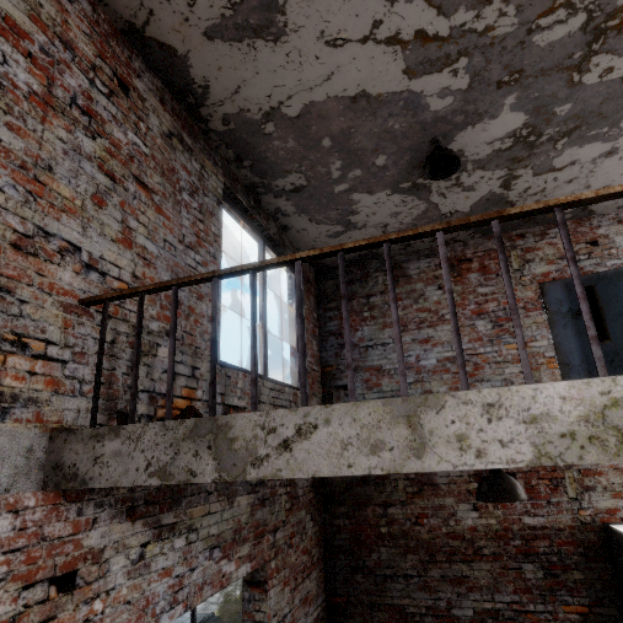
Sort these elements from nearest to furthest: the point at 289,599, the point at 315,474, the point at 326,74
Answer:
the point at 315,474 → the point at 326,74 → the point at 289,599

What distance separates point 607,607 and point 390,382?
3946 millimetres

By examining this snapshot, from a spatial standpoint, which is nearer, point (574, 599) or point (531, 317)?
point (574, 599)

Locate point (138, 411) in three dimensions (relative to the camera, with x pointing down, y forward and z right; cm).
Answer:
(72, 285, -124)

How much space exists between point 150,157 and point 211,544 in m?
3.38

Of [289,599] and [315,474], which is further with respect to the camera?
[289,599]

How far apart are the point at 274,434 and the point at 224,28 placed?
11.1 feet

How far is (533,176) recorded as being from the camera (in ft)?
17.5

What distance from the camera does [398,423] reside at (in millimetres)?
1603

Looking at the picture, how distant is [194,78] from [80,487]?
11.7ft

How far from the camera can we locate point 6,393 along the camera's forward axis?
6.73 ft

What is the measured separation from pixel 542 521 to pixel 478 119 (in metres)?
5.15

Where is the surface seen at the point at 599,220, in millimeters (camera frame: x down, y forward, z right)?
(-1459, 6260, 4677)

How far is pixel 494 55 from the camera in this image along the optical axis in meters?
3.70

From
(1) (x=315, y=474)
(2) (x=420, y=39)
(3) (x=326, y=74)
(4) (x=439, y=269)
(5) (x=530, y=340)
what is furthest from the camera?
(4) (x=439, y=269)

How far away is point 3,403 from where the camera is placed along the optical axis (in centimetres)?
202

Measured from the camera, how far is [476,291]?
21.6 ft

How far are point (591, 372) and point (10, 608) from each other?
22.0 ft

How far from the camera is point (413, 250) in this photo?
7.16m

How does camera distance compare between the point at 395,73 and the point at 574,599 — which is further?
the point at 574,599

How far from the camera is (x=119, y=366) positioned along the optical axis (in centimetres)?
277

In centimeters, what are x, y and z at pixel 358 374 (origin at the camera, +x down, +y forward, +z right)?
(112, 682, 83)

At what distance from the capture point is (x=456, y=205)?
233 inches
